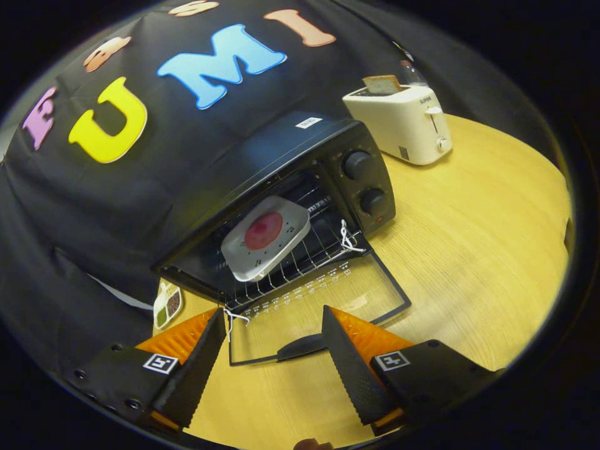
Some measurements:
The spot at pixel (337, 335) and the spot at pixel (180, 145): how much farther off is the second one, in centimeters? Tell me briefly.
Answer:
That's about 38.0 centimetres.
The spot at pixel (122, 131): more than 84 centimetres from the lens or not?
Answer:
No.
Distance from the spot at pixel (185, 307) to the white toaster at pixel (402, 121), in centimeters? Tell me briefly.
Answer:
Roughly 64.0 centimetres.
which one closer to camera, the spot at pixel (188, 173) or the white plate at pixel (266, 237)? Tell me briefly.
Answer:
The white plate at pixel (266, 237), I think.
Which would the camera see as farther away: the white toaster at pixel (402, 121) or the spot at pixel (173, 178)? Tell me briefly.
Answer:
Farther: the spot at pixel (173, 178)
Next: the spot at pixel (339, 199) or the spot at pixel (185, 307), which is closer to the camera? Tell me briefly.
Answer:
Should be the spot at pixel (339, 199).
